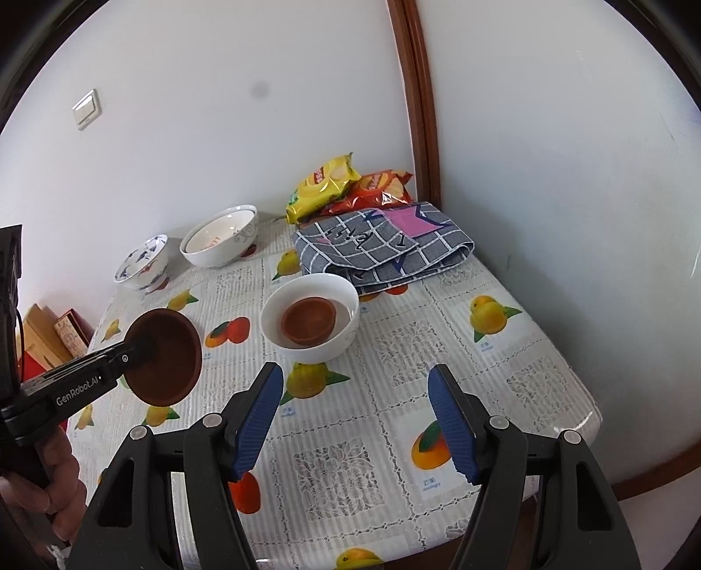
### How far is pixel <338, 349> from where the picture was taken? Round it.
approx. 29 cm

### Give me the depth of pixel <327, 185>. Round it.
approx. 51 cm

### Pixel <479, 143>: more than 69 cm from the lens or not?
no

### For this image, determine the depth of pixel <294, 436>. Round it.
approx. 26 cm

